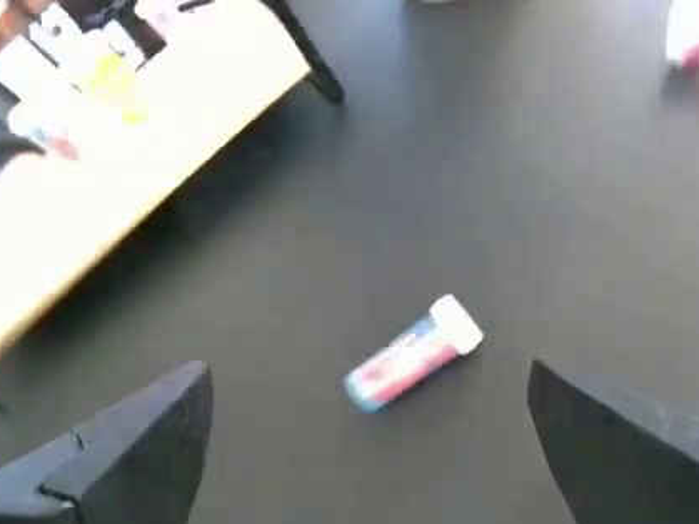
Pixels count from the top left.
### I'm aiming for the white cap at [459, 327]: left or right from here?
The white cap at [459, 327] lies to the gripper's right.

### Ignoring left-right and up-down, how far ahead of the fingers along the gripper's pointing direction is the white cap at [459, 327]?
The white cap at [459, 327] lies ahead of the gripper tips, along the gripper axis, by 13.6 centimetres.

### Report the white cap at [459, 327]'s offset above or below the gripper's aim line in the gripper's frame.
The gripper's vertical error to the white cap at [459, 327], expressed in its own frame, is 4.6 centimetres down.

